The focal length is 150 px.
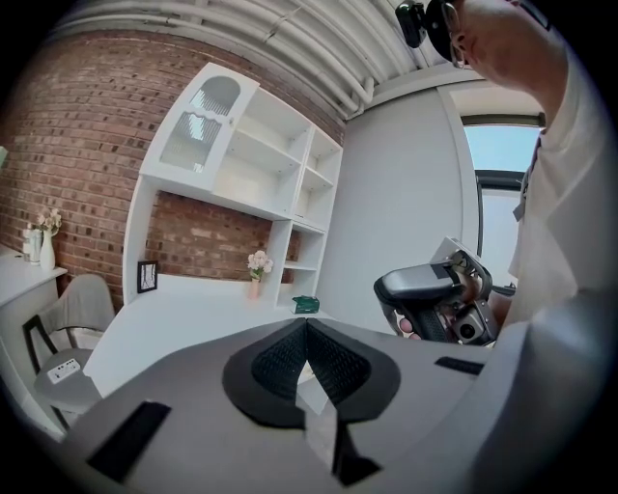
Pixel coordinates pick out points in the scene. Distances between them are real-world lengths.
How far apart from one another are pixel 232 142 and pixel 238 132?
10.0cm

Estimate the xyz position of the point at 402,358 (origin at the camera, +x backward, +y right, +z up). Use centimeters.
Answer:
(-5.0, 4.3, -5.2)

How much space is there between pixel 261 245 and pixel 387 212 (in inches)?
38.36

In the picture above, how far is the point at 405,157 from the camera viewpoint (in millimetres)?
943

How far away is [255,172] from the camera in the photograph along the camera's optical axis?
838mm

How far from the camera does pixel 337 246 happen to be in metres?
1.28

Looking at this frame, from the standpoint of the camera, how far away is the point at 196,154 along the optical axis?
0.43 m

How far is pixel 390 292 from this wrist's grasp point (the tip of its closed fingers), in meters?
0.07

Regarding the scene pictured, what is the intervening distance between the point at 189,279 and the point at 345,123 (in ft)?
7.11

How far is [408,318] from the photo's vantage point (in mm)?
128

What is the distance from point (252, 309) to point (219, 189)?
2.266 ft

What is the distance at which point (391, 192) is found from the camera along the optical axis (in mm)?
1008

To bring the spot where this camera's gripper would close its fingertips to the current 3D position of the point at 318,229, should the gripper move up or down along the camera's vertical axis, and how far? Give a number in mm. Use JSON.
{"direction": "up", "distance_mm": 163}

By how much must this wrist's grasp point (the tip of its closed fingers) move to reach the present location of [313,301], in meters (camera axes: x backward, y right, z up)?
(-0.719, 0.024, -0.273)

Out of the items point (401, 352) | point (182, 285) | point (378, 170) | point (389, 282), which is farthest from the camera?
point (378, 170)

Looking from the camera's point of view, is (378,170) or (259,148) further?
(378,170)

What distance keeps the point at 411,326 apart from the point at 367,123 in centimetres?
187.6

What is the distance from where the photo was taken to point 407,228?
0.90 metres

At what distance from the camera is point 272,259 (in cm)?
86.0

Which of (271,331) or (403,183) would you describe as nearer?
(271,331)

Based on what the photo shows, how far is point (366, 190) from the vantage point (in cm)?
116.3

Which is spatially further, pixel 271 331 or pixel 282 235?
pixel 282 235

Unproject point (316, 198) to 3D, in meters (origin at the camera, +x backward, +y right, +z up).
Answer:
(-1.069, 0.063, 0.366)

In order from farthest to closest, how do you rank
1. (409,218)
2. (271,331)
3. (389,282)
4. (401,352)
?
(409,218) > (389,282) > (271,331) > (401,352)

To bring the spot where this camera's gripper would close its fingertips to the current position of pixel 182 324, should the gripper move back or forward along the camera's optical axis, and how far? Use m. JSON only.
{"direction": "forward", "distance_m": 0.294}

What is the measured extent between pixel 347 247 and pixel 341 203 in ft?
1.43

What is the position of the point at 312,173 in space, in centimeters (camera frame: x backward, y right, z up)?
(-84.0, 2.8, 45.3)
